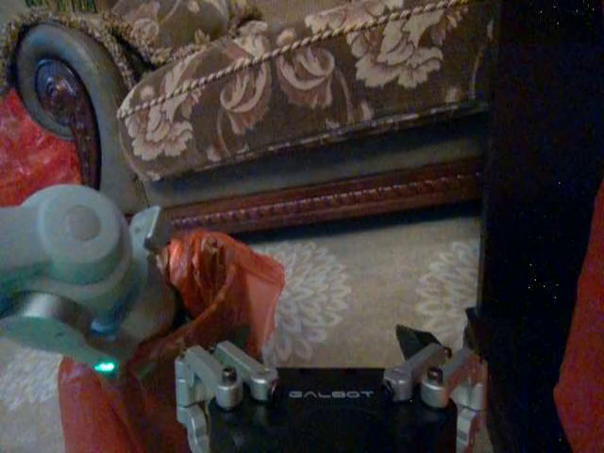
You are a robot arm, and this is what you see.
<question>Check whether the bag @ (212, 282) lies at a greater depth than the point at (91, 124). (yes/no)</question>
<answer>no</answer>
<question>The point at (191, 110) or the point at (33, 105): which one is farther away from the camera?</question>
<answer>the point at (33, 105)</answer>
<question>How far back is the point at (322, 263) relative to the point at (438, 20), as seen by the camera (millimetres)?</question>
<answer>approximately 257 mm</answer>
<question>In three-dimensional space, how far apart are the bag @ (212, 282) and the point at (322, 263) (millimetres)?</question>
<answer>approximately 449 mm</answer>
